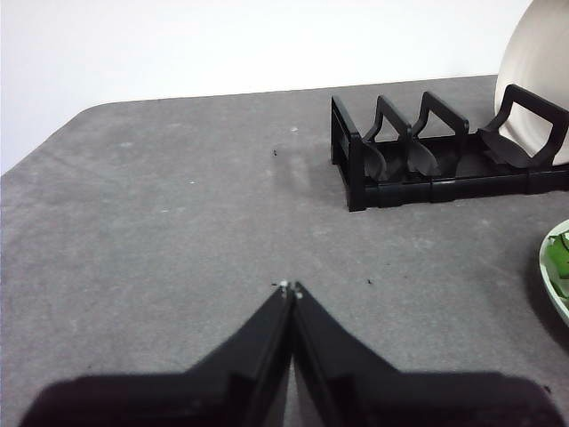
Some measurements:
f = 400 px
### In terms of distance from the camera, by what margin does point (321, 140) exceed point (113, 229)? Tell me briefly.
Seen from the camera, point (321, 140) lies further off than point (113, 229) by about 0.156 m.

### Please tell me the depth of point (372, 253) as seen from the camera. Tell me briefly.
The estimated depth of point (372, 253) from the camera is 0.339 m.

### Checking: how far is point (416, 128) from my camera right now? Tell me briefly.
The depth of point (416, 128) is 0.467 m.

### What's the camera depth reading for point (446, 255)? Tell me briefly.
From the viewpoint of this photo, point (446, 255) is 0.330 m away.

